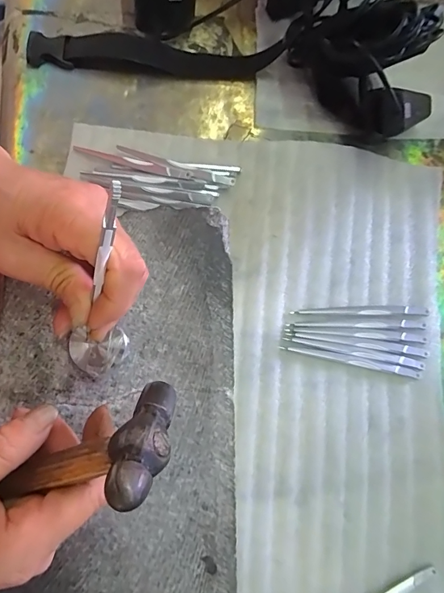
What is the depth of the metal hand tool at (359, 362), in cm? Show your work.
Edge pixels: (281, 345), (420, 375)
Physical size across the line of sight ≈ 11.0 cm
Size in pixels = √((420 - 281)² + (375 - 345)²) = 142 px
Focal length ≈ 400 px
Depth = focal length · physical size / size in pixels = 400 · 11.0 / 142 = 31.0 cm
